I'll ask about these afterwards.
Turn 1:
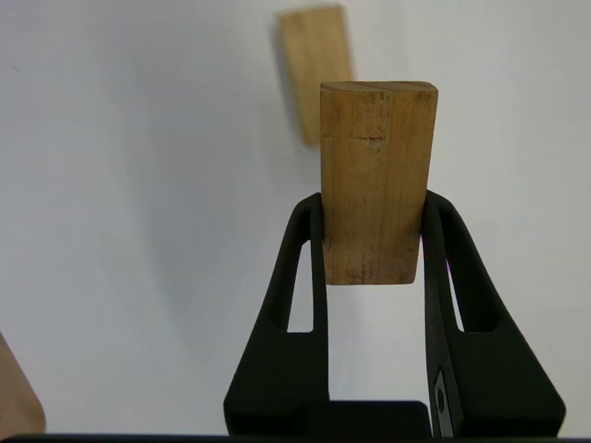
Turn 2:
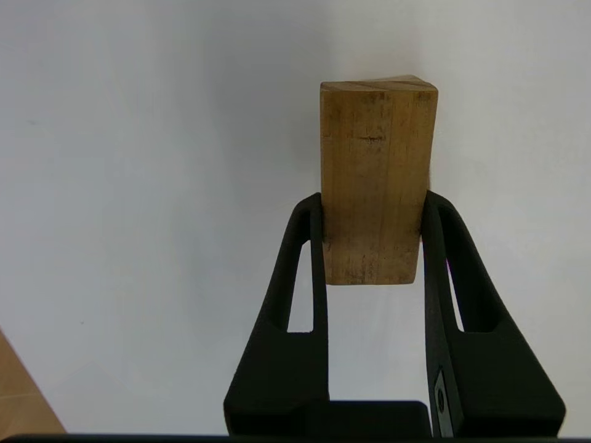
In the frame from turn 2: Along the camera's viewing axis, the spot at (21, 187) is 21.8 cm out.
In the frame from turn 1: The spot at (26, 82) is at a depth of 22.8 cm.
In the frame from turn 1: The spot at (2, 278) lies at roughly 25.2 cm from the camera.
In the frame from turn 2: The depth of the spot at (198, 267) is 23.5 cm.
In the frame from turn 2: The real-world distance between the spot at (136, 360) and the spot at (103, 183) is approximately 11.6 cm.
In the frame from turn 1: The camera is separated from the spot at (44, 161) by 23.9 cm.
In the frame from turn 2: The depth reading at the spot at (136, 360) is 25.9 cm.
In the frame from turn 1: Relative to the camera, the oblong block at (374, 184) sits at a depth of 11.9 cm.
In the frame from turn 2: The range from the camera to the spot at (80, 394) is 26.8 cm.
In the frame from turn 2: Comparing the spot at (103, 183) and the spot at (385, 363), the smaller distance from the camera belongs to the spot at (103, 183).
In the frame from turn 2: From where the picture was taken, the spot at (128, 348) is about 25.5 cm away.
